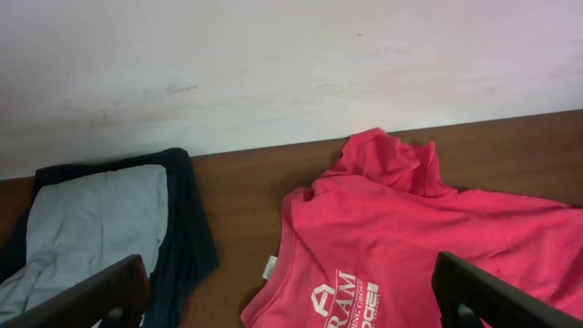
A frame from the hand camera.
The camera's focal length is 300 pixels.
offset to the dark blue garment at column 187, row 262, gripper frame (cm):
left by 15, down by 24, forward by 25
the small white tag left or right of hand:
left
